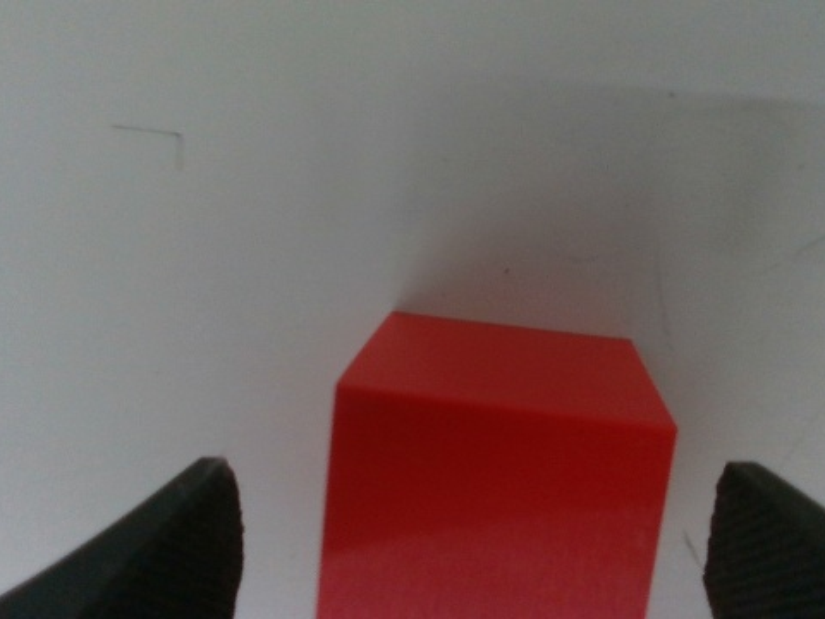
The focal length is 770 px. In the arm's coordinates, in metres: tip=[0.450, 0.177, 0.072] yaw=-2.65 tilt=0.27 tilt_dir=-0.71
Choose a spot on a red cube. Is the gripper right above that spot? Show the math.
Red cube: at (495, 473)
Spot straight below the gripper: (469, 523)
Error right in the picture ≈ 0.005 m
Error up in the picture ≈ 0.011 m
Picture right, in the arm's axes = (cos(yaw), sin(yaw)) = (cos(-2.65), sin(-2.65)) = (-0.882, -0.472)
Picture up, in the arm's axes = (-sin(yaw), cos(yaw)) = (0.472, -0.882)
Move = error right * picture right + error up * picture up = 0.005 * (-0.882, -0.472) + 0.011 * (0.472, -0.882) = (0.001, -0.012) m
Goal = tip + move = (0.450, 0.177) + (0.001, -0.012) = (0.451, 0.165) m
Length of the move = sqrt(0.001^2 + (-0.012)^2) = 0.012 m
Lined up (within 0.02 m)? 0.012 < 0.02, so yes
